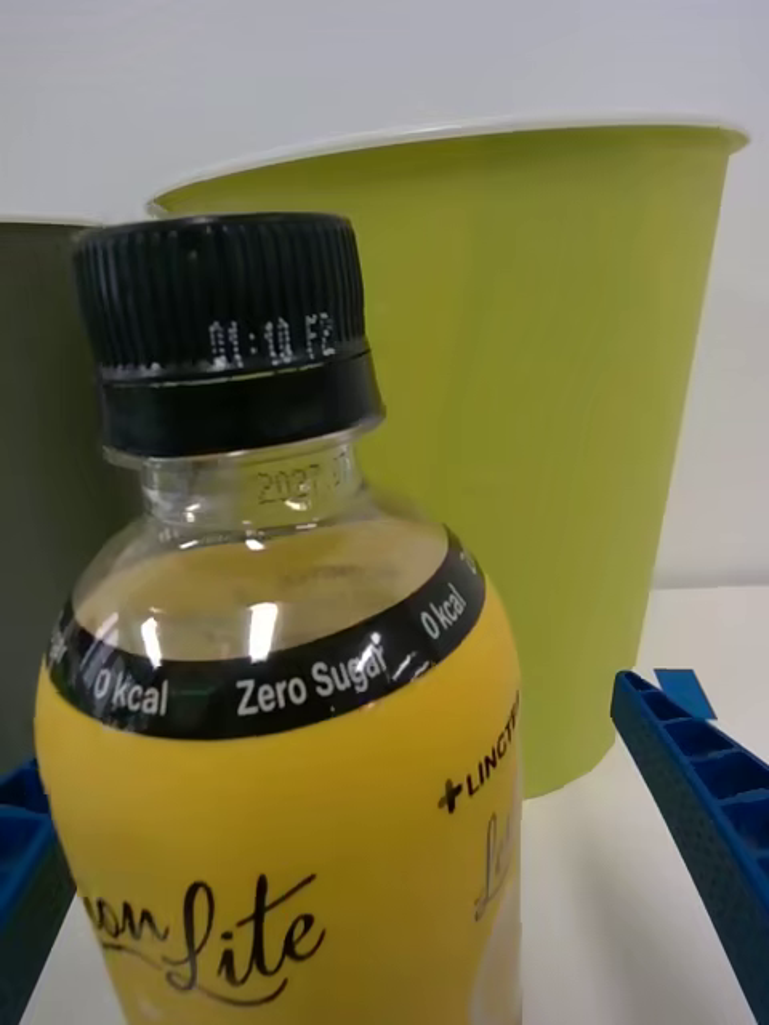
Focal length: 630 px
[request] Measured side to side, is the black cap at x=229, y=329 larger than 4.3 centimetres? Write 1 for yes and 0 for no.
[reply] 0
